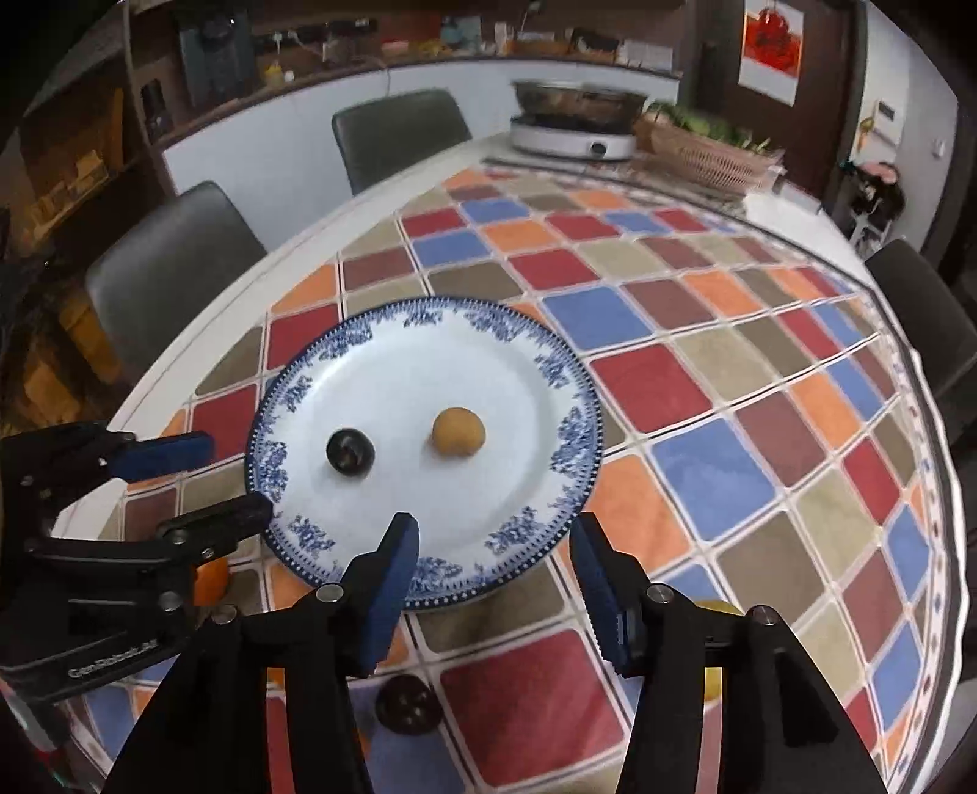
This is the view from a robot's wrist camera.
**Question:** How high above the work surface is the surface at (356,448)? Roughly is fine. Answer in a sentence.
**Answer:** Measured up from the work surface, the surface at (356,448) is at 0.02 m.

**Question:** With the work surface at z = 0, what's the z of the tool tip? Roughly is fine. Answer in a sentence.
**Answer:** The tool tip's height over the work surface is 0.06 m.

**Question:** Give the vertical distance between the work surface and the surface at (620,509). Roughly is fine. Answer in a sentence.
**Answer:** The surface at (620,509) is 0.00 m above the work surface.

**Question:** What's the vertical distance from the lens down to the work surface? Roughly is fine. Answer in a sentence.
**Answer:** The lens's height over the work surface is 0.18 m.

